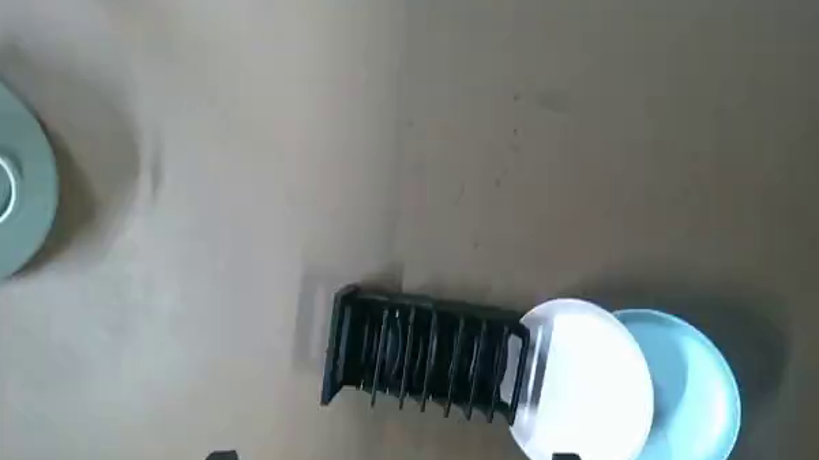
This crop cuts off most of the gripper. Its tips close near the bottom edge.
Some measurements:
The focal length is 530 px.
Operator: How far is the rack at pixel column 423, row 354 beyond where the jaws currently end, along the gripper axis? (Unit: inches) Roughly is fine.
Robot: The rack at pixel column 423, row 354: 17 in.
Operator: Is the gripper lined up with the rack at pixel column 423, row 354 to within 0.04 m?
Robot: nope
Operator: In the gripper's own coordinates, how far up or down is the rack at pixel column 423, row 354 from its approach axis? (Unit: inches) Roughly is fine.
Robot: The gripper should go 3 in down.
